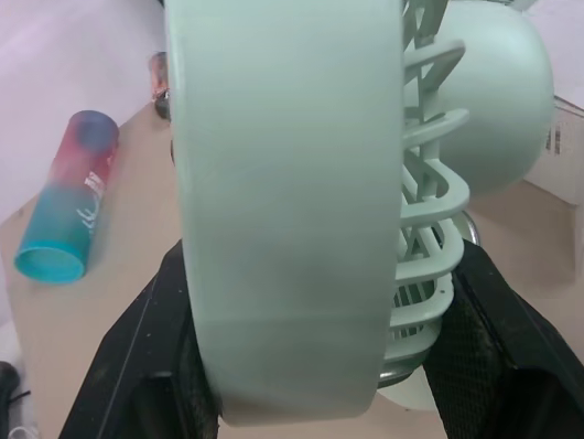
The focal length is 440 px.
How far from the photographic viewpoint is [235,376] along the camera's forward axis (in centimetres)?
6.4

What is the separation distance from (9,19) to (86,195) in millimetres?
326

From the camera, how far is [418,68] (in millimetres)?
64

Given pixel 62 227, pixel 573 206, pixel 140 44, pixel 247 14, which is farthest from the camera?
pixel 140 44

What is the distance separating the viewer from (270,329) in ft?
0.196

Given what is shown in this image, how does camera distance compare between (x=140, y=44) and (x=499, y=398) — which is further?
(x=140, y=44)

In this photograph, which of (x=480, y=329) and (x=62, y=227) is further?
(x=62, y=227)

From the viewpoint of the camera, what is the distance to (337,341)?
0.061 metres

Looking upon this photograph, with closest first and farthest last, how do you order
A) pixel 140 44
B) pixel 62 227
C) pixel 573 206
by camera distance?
1. pixel 573 206
2. pixel 62 227
3. pixel 140 44

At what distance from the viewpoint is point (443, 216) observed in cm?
6.3

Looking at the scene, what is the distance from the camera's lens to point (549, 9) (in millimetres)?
292

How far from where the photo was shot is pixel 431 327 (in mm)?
70

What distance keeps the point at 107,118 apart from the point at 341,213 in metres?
0.624

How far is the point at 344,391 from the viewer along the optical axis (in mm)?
68

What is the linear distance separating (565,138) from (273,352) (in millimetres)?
270

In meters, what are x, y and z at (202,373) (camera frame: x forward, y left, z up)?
(0.063, 0.013, -0.022)

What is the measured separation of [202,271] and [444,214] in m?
0.035

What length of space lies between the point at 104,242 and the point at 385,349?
1.578ft

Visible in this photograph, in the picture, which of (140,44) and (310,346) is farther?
(140,44)

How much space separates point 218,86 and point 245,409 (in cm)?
4.9

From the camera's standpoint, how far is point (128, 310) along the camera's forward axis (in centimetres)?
6.5

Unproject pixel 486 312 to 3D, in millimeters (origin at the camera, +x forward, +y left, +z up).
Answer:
(62, -28, -13)

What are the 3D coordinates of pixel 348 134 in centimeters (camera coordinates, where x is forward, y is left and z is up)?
(5.5, -0.7, 1.1)
